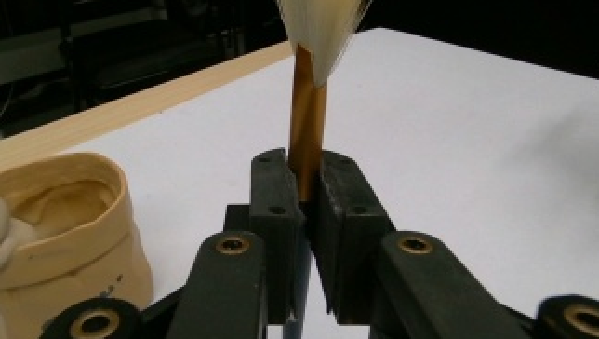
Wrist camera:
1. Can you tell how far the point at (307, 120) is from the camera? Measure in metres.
Roughly 0.096 m
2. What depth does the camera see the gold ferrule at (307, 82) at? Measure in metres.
Roughly 0.092 m
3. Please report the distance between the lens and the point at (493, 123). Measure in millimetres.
Roughly 405 mm
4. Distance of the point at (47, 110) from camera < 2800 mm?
Yep
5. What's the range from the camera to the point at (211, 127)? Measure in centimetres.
Roughly 38.1 cm
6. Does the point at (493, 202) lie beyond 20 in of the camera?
Nope
